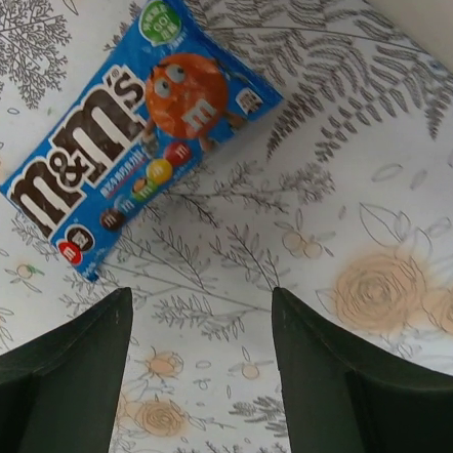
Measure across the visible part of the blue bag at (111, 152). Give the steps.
Actual size ≈ 10.7 cm
Edges: (38, 226), (218, 46)
Size in the image = √((218 - 38)² + (226 - 46)²) = 255 px
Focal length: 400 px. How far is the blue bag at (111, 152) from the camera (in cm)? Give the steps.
Depth = focal length · actual size / size in the image = 400 · 10.7 / 255 = 16.8 cm
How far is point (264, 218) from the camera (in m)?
0.185
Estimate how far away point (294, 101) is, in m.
0.166
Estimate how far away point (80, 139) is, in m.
0.160
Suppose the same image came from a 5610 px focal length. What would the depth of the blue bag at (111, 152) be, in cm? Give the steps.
Depth = focal length · actual size / size in the image = 5610 · 10.7 / 255 = 235.4 cm
